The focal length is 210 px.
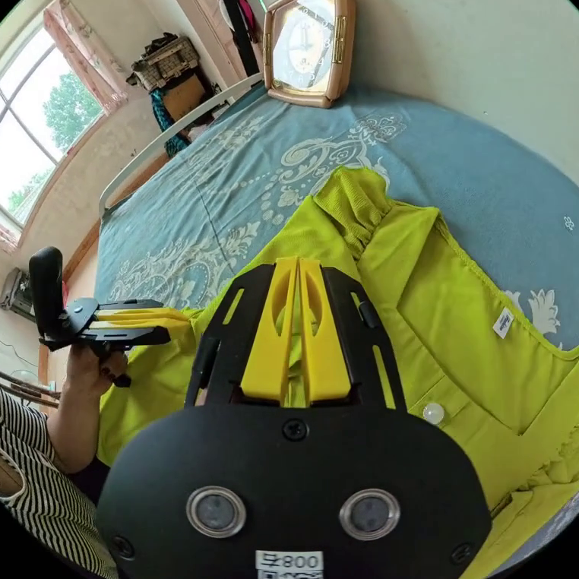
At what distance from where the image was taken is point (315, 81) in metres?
0.456

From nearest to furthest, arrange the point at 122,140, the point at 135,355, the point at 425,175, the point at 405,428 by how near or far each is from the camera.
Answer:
the point at 405,428
the point at 425,175
the point at 135,355
the point at 122,140

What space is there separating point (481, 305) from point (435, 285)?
6.4 cm

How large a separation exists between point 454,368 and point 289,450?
236 mm

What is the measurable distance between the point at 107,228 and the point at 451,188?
3.807ft

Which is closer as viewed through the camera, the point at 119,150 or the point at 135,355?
the point at 135,355

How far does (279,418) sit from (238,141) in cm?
73.2

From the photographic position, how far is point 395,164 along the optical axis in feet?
1.031

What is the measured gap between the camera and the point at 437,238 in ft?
0.777

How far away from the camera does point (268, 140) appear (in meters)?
0.499

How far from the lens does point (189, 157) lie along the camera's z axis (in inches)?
25.97

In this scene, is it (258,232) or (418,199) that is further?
(258,232)

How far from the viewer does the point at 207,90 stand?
1592 millimetres

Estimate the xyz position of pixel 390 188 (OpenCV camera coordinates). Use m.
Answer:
(0.169, -0.165, 0.303)

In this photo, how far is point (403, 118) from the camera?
0.350 meters

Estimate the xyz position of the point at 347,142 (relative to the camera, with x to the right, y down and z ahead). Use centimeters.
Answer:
(12.7, -31.9, 38.5)

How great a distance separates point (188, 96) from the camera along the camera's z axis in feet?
5.066

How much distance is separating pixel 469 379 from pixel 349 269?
7.67 inches

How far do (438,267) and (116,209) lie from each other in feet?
3.826

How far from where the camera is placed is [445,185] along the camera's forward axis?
26.2 centimetres

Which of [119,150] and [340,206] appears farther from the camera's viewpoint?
[119,150]

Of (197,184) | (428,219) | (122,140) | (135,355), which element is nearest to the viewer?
(428,219)

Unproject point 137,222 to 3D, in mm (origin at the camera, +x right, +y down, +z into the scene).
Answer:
(-523, -216, 602)
